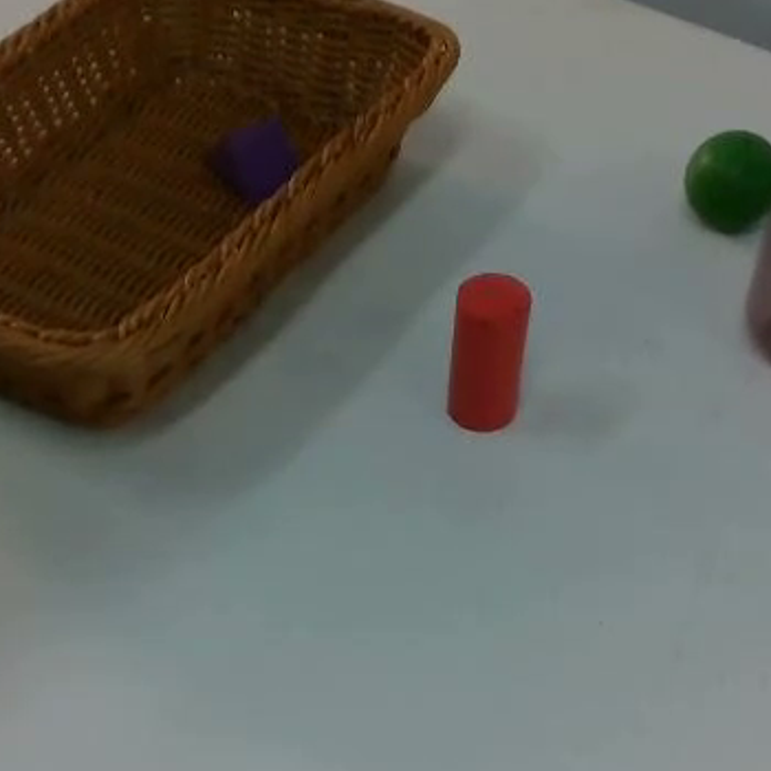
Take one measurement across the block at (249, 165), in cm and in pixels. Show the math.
Actual span ≈ 4.0 cm
Edges: (223, 183), (292, 137)
Apparent span = √((292 - 223)² + (183 - 137)²) = 83 px
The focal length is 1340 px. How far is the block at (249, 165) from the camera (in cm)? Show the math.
Distance from the camera = focal length × actual span / apparent span = 1340 × 4.0 / 83 = 64.6 cm
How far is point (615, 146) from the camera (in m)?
0.699
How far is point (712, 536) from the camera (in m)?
0.520
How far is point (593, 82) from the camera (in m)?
0.741
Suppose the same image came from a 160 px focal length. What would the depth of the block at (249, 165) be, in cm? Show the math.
Distance from the camera = focal length × actual span / apparent span = 160 × 4.0 / 83 = 7.7 cm
